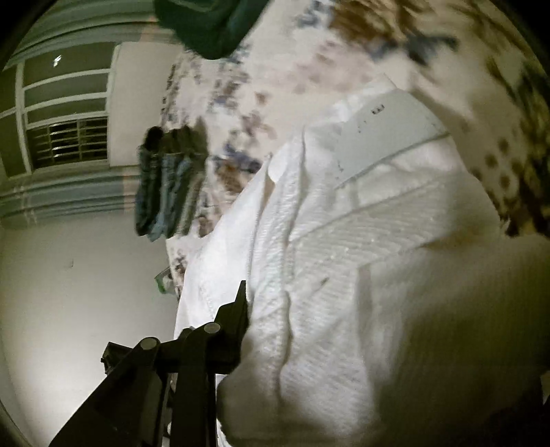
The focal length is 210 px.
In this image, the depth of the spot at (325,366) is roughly 6.1 cm.
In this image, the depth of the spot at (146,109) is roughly 135.4 cm.
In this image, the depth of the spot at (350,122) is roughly 13.7 cm.
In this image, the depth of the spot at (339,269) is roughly 8.4 cm.
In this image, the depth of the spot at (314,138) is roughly 15.3 cm.
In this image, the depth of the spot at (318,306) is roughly 7.9 cm.
